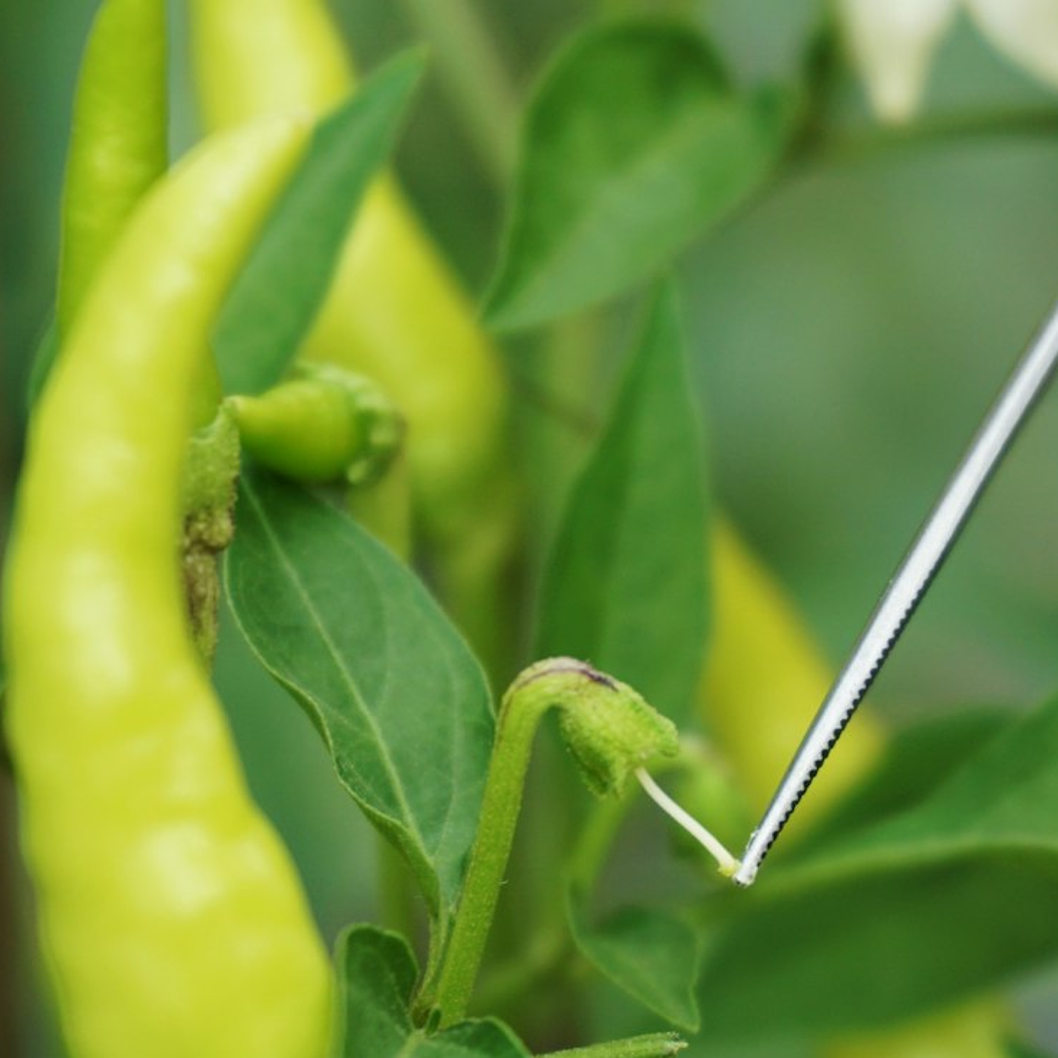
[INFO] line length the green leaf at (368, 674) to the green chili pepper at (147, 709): 2.0 centimeters.
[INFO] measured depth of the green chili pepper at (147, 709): 15.8 centimeters.
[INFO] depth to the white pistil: 16.6 centimeters.
